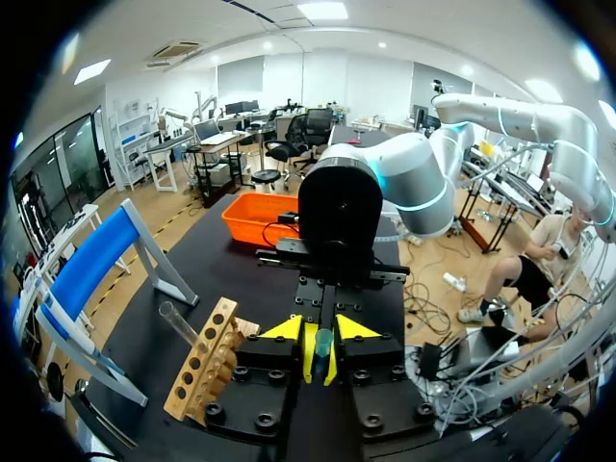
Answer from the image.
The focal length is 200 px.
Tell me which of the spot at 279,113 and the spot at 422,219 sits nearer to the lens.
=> the spot at 422,219
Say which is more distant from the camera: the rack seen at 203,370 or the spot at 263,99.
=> the spot at 263,99
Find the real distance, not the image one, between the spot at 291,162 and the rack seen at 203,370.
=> 332.4 centimetres
